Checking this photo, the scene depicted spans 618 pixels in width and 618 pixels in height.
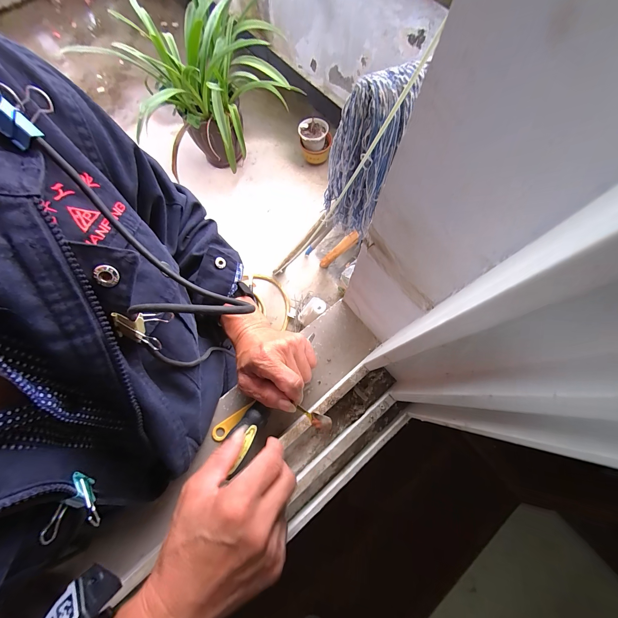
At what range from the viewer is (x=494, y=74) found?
9.9 centimetres

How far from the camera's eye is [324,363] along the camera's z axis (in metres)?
0.375

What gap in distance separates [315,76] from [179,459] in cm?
200.9

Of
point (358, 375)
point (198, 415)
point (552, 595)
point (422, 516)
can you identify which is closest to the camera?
point (198, 415)

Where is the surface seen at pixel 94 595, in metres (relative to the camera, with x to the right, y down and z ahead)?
(-0.158, 0.212, 0.202)

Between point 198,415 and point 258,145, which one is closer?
point 198,415

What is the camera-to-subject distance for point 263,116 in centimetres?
163.7

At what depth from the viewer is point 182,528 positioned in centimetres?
20.7

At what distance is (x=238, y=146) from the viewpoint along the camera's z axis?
53.68 inches

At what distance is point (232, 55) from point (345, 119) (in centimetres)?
119.2

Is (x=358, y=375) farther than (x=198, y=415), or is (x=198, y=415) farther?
(x=358, y=375)

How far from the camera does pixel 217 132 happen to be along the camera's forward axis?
1.326m

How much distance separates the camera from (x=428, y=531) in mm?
633

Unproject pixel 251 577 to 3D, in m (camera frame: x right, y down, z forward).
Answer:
(-0.042, 0.197, 0.200)

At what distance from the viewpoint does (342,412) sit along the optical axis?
32.5cm

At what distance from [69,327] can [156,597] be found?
19.3 cm

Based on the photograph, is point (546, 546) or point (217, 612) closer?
point (217, 612)

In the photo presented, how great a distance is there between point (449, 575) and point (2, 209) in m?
0.878

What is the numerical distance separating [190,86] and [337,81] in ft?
2.658

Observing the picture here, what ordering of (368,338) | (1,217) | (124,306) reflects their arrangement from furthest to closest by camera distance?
(368,338) > (124,306) > (1,217)

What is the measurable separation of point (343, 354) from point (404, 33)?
1497 mm

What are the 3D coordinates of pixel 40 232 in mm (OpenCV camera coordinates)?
(-146, -41, 148)

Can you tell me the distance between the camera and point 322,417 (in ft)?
0.851
